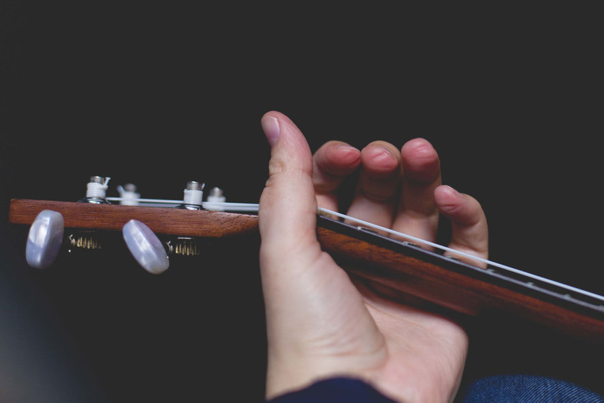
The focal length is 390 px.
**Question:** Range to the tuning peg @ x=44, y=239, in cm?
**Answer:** About 12.7cm from the camera.

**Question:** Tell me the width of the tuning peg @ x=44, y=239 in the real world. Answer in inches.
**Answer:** About 0.4in, judging by the image.

